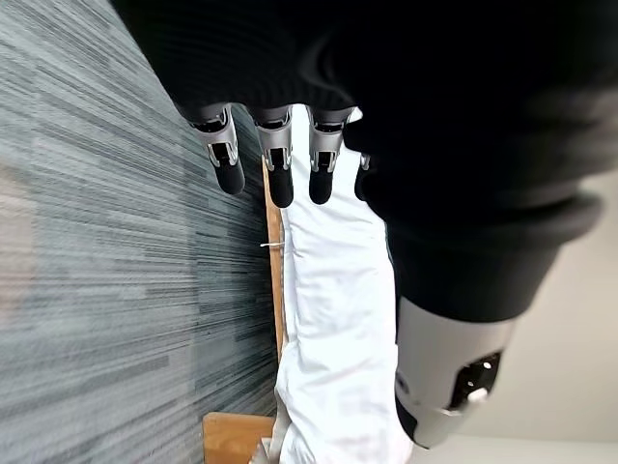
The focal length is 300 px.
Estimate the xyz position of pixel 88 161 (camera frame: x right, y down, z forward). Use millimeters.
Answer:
(-479, -184, 639)

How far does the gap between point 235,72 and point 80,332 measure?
0.702 meters

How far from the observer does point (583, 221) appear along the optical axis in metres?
0.057

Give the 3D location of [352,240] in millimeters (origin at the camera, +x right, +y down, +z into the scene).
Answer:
(87, -21, 705)

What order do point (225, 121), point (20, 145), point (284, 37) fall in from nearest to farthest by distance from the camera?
1. point (284, 37)
2. point (225, 121)
3. point (20, 145)

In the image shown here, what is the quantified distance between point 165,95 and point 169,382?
780 millimetres

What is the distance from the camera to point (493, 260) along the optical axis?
0.061 meters

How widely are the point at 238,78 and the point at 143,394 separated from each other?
813mm

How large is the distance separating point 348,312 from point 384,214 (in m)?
0.644

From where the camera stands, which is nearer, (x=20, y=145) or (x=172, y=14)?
(x=172, y=14)

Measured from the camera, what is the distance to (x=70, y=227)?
0.590 metres

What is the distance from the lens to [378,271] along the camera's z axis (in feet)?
2.274

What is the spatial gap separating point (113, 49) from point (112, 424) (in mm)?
848

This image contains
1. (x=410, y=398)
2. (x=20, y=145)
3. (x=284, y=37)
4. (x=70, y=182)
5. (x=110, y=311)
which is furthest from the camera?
(x=110, y=311)

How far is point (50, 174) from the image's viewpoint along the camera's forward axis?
0.569 m

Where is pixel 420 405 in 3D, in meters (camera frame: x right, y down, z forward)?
(0.032, 0.047, 0.092)

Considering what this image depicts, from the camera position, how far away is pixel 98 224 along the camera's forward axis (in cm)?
64.0

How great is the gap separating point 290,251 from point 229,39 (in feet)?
2.259

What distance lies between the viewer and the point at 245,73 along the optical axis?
2.83 inches

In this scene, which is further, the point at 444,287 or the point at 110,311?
the point at 110,311

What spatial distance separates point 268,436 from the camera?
0.747m

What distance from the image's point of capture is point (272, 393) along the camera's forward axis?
1.198 metres

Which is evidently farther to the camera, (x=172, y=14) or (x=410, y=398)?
(x=410, y=398)
